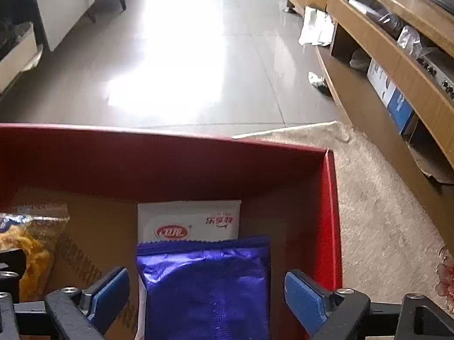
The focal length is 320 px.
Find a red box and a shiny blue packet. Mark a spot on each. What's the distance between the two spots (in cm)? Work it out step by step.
Red box: at (140, 150), depth ~ 21.3 cm
Shiny blue packet: at (205, 297), depth ~ 16.2 cm
Offset across the image ~ 9.5 cm
Depth offset = 21.3 - 16.2 = 5.1 cm
Distance = sqrt(offset across the image**2 + depth offset**2) = sqrt(9.5**2 + 5.1**2) = 10.8 cm
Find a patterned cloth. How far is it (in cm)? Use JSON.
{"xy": [383, 219], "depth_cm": 23.5}
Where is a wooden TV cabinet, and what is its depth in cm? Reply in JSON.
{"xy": [426, 89], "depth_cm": 33.9}
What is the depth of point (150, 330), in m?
0.153
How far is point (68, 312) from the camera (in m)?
0.078
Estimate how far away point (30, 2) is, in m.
0.697
